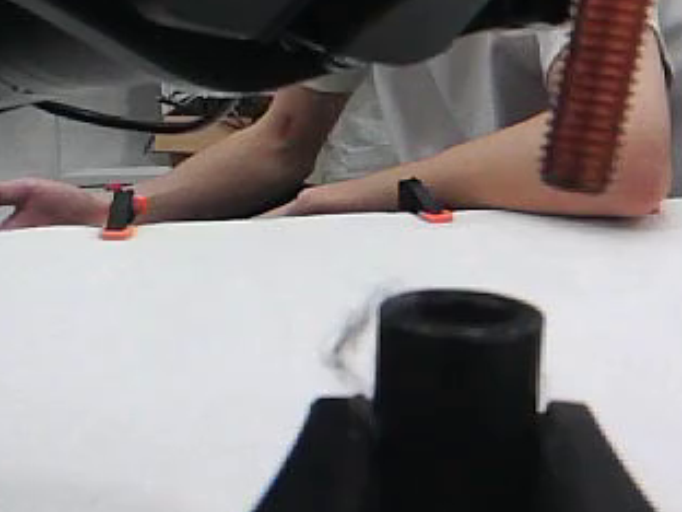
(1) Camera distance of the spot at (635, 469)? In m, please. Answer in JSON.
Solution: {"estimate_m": 0.403}
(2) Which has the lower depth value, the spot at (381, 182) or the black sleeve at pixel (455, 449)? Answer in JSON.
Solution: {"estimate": "black sleeve at pixel (455, 449)"}
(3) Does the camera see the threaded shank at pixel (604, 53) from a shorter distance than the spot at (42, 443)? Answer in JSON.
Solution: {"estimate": true}
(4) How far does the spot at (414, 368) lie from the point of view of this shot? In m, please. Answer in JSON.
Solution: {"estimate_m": 0.102}
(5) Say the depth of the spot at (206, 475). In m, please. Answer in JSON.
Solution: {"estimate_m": 0.404}
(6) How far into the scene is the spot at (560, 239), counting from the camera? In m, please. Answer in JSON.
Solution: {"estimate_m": 0.623}
